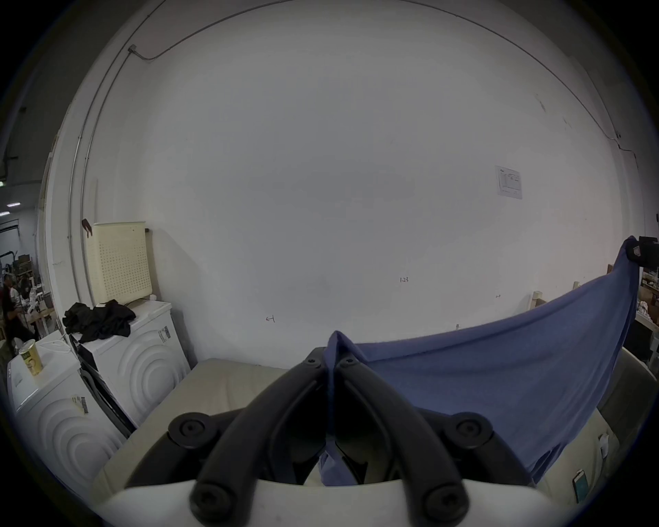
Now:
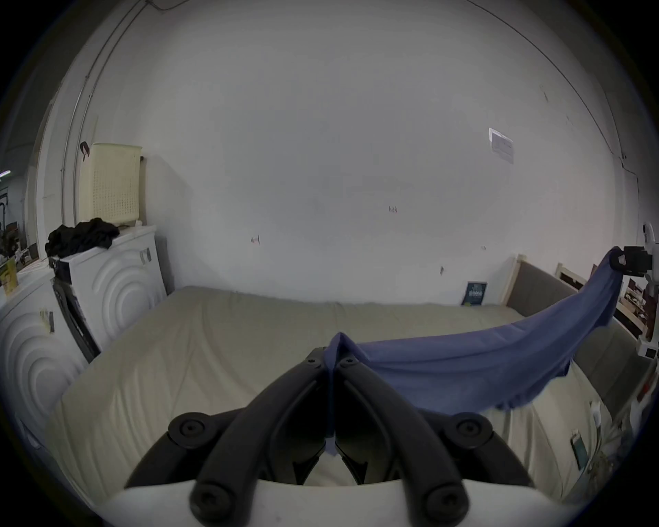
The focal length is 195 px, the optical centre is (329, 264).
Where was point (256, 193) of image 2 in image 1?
[265, 276]
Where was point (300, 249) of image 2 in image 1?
[315, 327]
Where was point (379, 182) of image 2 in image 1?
[389, 255]
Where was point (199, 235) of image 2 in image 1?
[214, 313]
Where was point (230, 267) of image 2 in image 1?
[249, 343]
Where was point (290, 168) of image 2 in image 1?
[296, 250]
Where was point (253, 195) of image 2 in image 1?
[262, 277]
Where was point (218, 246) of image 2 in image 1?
[234, 324]
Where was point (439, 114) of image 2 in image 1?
[444, 165]
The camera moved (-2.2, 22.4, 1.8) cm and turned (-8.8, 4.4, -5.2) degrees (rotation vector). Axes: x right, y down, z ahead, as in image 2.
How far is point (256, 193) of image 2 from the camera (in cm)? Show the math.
Match in image 1: (265, 276)
Lens distortion: too large to triangulate
Depth ~ 84.0 cm
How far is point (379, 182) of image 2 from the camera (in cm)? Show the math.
Match in image 1: (389, 255)
Lens distortion: too large to triangulate
Depth ~ 81.4 cm
